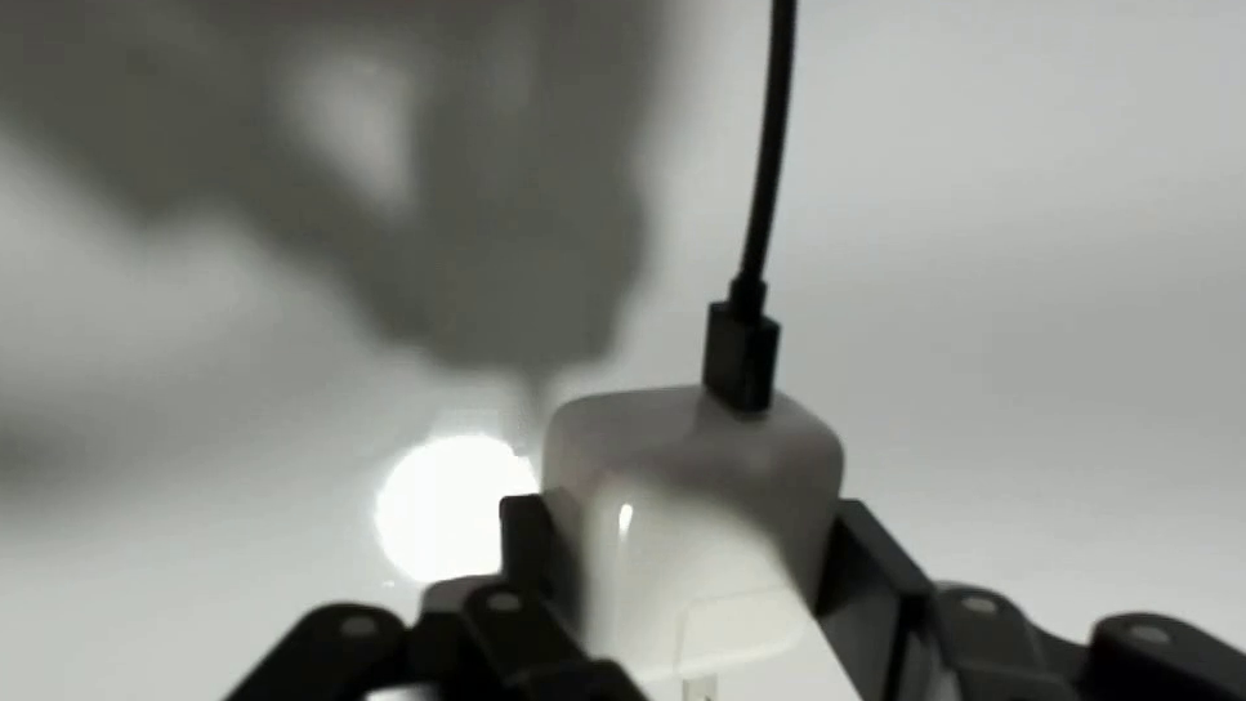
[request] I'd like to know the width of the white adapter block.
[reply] 4.6 centimetres
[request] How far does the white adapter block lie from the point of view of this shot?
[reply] 14.6 centimetres
